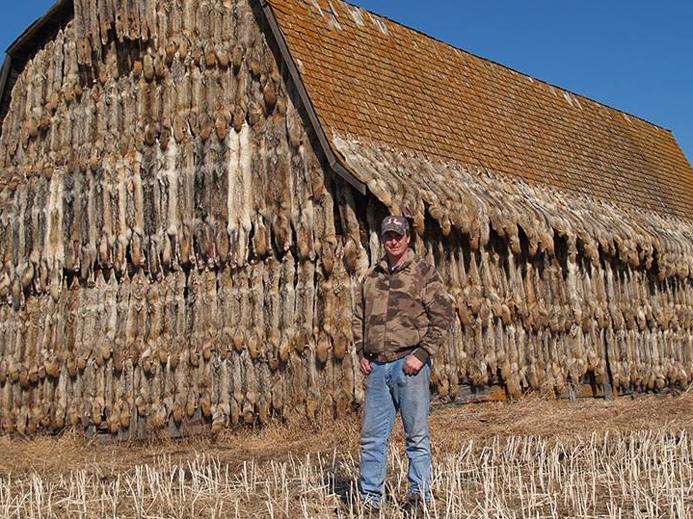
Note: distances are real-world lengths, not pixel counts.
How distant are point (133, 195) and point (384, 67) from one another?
15.3ft

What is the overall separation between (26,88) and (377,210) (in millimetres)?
8197

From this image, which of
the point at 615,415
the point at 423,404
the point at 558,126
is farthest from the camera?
the point at 558,126

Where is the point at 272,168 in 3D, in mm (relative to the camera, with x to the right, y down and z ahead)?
(-1049, -1294, 14586)

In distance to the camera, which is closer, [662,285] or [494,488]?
[494,488]

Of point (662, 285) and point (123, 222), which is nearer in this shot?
point (123, 222)

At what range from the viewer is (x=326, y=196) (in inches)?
548

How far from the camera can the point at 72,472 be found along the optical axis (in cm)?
1088

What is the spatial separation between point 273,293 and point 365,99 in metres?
3.47

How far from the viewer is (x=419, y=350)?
7.90 m

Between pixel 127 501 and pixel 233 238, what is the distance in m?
6.47

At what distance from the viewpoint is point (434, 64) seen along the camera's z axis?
19.2m

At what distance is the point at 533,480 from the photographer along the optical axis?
330 inches

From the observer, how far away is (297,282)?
14.1m

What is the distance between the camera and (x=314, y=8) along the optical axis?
54.8 ft

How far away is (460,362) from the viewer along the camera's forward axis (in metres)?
14.8

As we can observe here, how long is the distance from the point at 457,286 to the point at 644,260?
19.4 feet

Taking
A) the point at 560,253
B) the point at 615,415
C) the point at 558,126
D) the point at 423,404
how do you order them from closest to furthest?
1. the point at 423,404
2. the point at 615,415
3. the point at 560,253
4. the point at 558,126

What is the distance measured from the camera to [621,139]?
24.3 m

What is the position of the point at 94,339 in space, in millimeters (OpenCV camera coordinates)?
(-3935, 1250, 16209)

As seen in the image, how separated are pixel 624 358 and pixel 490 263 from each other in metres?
4.36

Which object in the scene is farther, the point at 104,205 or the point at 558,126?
the point at 558,126

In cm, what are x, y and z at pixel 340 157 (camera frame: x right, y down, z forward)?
(-8, -133, 1346)
